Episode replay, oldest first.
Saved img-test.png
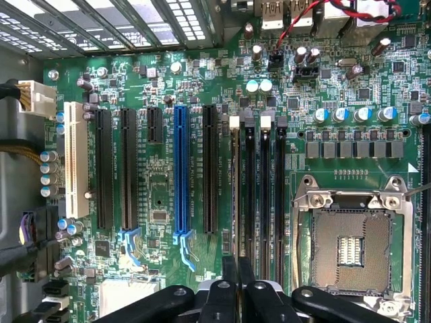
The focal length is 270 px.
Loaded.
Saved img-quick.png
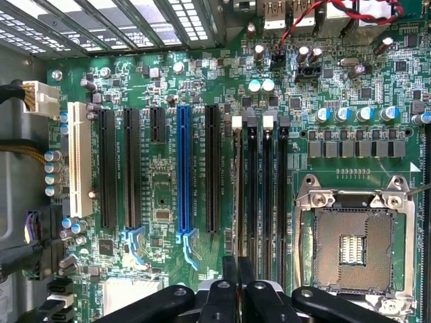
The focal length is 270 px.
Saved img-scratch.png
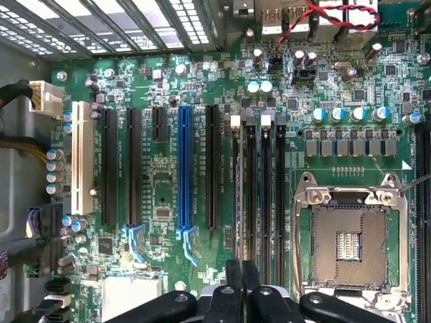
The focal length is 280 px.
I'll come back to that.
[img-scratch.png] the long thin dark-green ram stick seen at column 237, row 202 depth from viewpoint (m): 0.20
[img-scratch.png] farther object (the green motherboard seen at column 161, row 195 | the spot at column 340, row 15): green motherboard seen at column 161, row 195
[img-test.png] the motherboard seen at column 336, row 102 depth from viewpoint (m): 0.18
